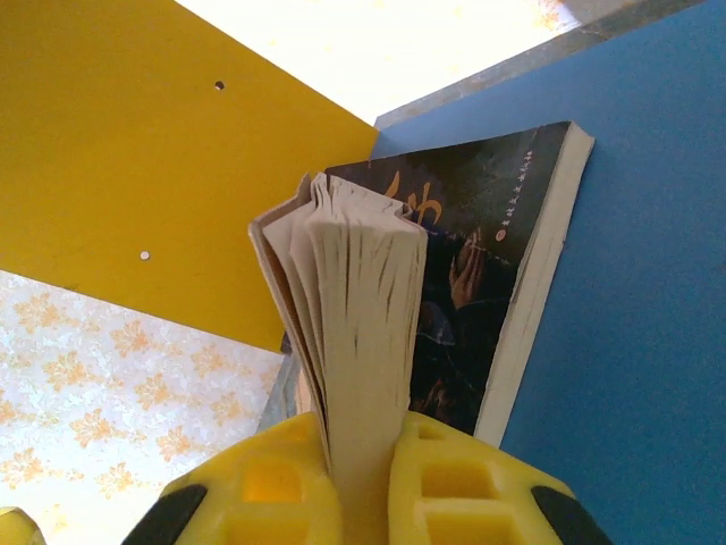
Input: camera distance: the surface at (161,174) less than the surface at (636,484)?
Output: No.
Input: What's the spatial distance between the surface at (636,484) and the surface at (201,368) in inches?
Output: 27.5 in.
Input: Judging from the image, how far is the surface at (481,327) from the surface at (459,313) in inches?
Output: 0.6 in.
Input: checking depth order, the surface at (40,83) or the surface at (167,494) nearer the camera?
Output: The surface at (167,494).
Input: What is the distance between the camera and the surface at (481,327) in inches?
Output: 6.9 in.
